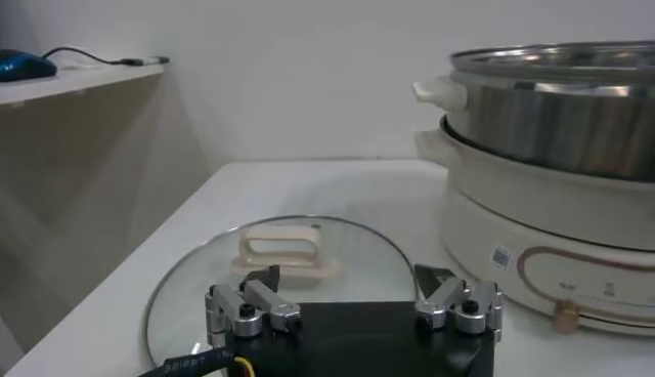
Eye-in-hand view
please estimate depth for the spot at (x=378, y=266)
39.0 centimetres
In this photo, does the spot at (x=298, y=23) lie less than 100 centimetres from the point the shot was taken from?
yes
Where along the depth axis is the spot at (x=179, y=333), counting from the camera?
31.6 centimetres
Compare the depth of the spot at (x=335, y=293) and the spot at (x=159, y=54); which is closer to the camera?
the spot at (x=335, y=293)
how far between the spot at (x=434, y=76) and the spot at (x=159, y=54)
53.7 centimetres
